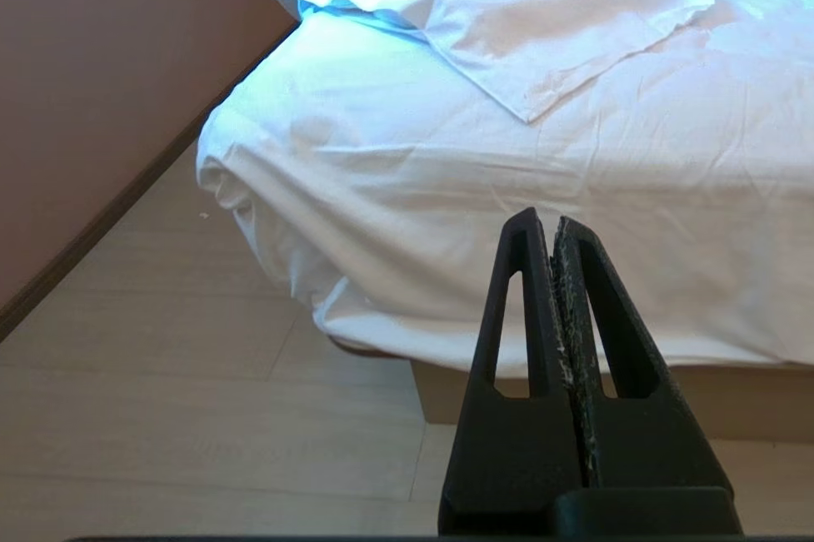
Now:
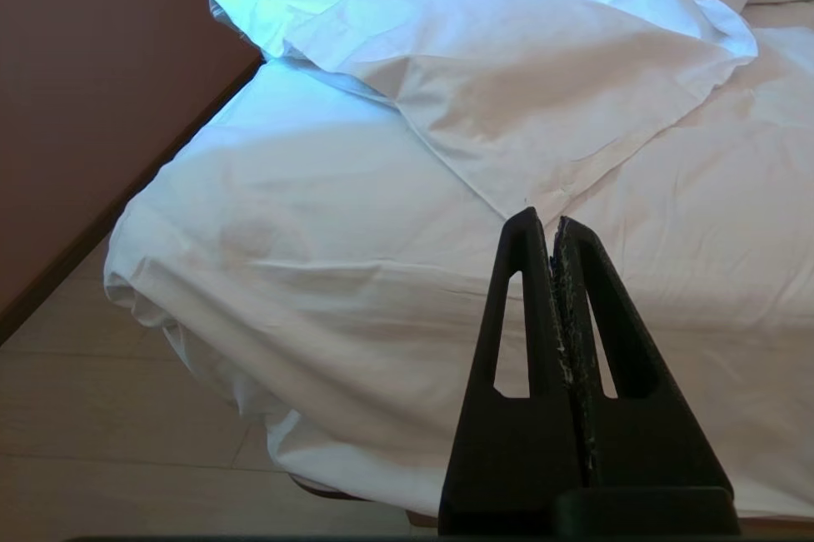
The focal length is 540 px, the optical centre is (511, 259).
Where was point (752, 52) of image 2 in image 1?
[710, 1]
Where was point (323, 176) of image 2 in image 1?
[368, 86]
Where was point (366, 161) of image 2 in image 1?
[401, 75]
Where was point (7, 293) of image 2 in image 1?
[63, 237]
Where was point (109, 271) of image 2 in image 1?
[204, 155]
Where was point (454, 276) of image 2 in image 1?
[472, 153]
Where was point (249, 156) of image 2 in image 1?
[308, 73]
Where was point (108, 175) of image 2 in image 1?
[146, 138]
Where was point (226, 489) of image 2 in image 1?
[264, 395]
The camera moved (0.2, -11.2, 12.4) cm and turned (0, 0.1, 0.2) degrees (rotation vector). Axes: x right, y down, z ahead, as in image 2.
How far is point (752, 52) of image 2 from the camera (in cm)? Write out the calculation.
In image 1: (710, 1)
Lens distortion: small
Without the rotation = (710, 1) rotated by (0, -0.1, -0.2) degrees = (708, 0)
Disparity in y = 0 - 52 = -52 px
Pixels from centre = 0 - 259 = -259 px
Depth = (focal length · move down - pixels from centre · move ahead) / disparity = (540 · (-11.2) - (-259) · 12.4) / (-52) = (-6048 - (-3211.6)) / (-52) = -2836.4 / (-52) = 54.5 cm
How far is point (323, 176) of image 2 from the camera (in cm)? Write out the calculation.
In image 1: (368, 86)
Lens distortion: small
Without the rotation = (368, 86) rotated by (0, -0.1, -0.2) degrees = (366, 86)
Disparity in y = 86 - 176 = -90 px
Pixels from centre = 86 - 259 = -173 px
Depth = (focal length · move down - pixels from centre · move ahead) / disparity = (540 · (-11.2) - (-173) · 12.4) / (-90) = (-6048 - (-2145.2)) / (-90) = -3902.8 / (-90) = 43.4 cm
